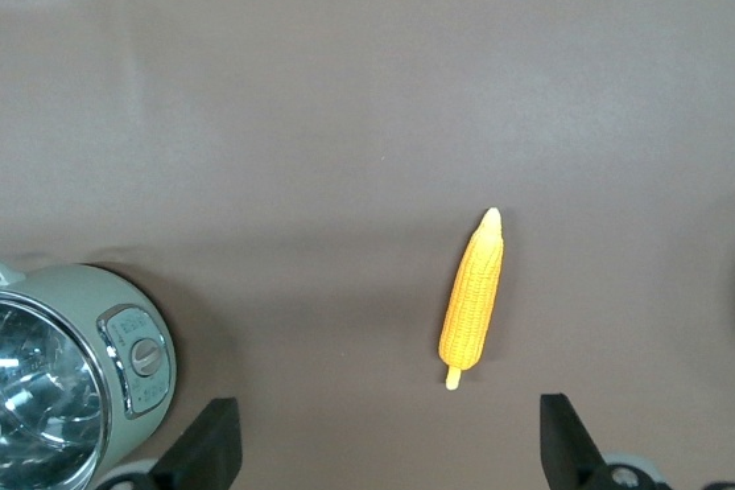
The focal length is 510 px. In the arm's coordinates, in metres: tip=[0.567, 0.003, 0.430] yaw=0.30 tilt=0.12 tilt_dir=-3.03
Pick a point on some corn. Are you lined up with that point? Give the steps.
Corn: pixel (477, 283)
Going straight down, the gripper lands at: (456, 232)
Error right in the picture ~ 0.024 m
Error up in the picture ~ -0.049 m
Picture right, in the arm's axes = (cos(yaw), sin(yaw)) = (cos(0.30), sin(0.30)) = (0.955, 0.296)
Picture up, in the arm's axes = (-sin(yaw), cos(yaw)) = (-0.296, 0.955)
Move = error right * picture right + error up * picture up = 0.024 * (0.955, 0.296) + (-0.049) * (-0.296, 0.955) = (0.037, -0.040) m
Target = tip + move = (0.567, 0.003) + (0.037, -0.040) = (0.604, -0.037) m
Length of the move = sqrt(0.037**2 + (-0.040)**2) = 0.054 m
Lined up (within 0.02 m)? 0.054 >= 0.02, so no
